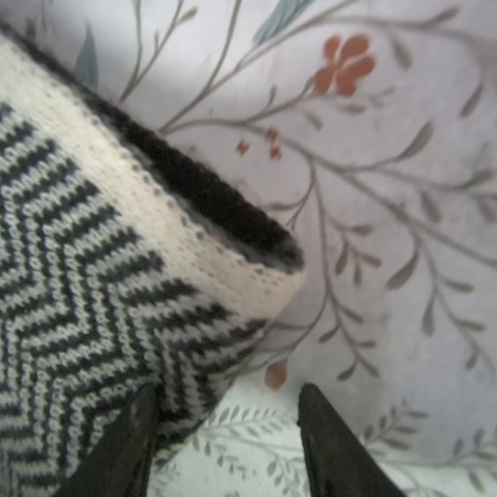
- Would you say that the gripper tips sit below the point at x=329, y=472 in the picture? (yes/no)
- No.
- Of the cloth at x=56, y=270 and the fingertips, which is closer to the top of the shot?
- The cloth at x=56, y=270 is closer to the top edge than the fingertips.
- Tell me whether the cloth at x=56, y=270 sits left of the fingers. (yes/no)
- Yes
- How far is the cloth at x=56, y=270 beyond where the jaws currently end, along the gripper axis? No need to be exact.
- Around 3cm to go.
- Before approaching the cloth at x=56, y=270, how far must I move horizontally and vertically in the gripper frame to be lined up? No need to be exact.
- Go 7cm to the left and 3cm up.
